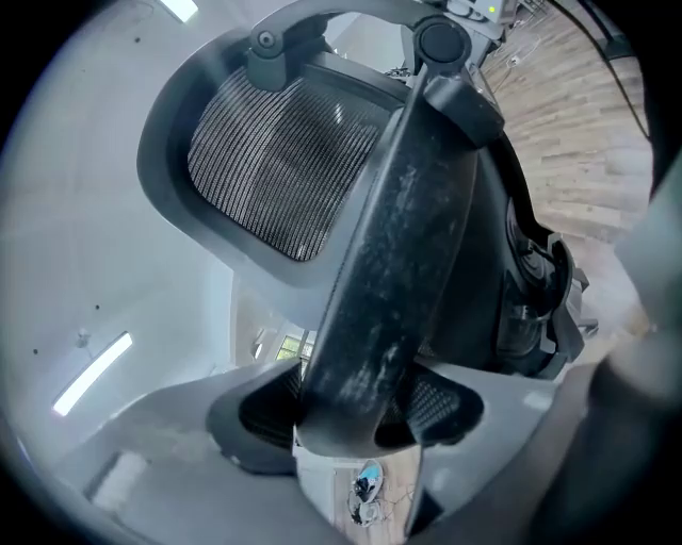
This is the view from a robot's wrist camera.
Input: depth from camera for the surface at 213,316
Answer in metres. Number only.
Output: 2.00
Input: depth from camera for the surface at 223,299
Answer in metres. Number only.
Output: 1.93
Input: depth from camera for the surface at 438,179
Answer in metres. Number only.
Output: 0.06
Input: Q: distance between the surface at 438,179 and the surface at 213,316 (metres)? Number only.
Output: 2.86
